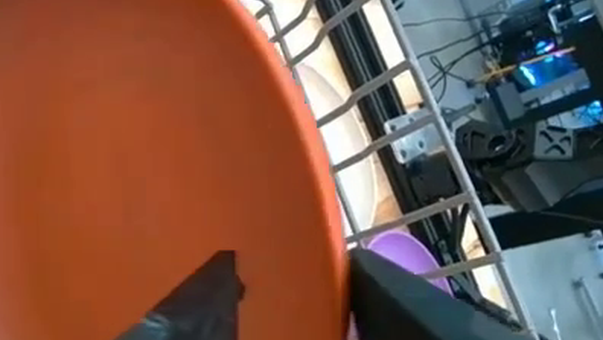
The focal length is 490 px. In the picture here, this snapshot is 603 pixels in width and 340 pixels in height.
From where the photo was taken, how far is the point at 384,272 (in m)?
0.093

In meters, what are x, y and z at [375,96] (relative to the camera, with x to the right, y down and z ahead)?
(0.081, -0.082, 0.574)

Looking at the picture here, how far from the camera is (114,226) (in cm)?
15.1

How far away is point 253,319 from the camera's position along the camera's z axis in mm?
119

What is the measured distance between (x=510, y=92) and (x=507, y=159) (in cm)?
326.6

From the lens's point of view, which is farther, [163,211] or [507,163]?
[507,163]

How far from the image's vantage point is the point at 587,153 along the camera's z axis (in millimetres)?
479

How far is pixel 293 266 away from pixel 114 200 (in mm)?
71

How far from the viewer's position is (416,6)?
2927 mm

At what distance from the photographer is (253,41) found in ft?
0.333

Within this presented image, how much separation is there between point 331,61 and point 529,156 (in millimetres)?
222

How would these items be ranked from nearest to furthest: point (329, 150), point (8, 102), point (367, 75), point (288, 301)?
point (288, 301) < point (8, 102) < point (329, 150) < point (367, 75)

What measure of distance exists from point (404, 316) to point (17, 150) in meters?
0.150

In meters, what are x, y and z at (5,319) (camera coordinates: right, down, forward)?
(-0.112, 0.057, 0.174)

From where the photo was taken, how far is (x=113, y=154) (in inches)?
5.84

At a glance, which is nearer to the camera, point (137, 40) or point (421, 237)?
point (137, 40)

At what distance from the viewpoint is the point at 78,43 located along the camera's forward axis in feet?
0.461

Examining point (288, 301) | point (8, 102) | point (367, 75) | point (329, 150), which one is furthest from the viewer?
point (367, 75)

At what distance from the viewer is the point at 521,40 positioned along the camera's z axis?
11.453ft

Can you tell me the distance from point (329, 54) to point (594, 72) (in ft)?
1.921

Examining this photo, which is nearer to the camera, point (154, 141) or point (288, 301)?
point (288, 301)

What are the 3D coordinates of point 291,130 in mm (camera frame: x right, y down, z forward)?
(-2, -8, 104)
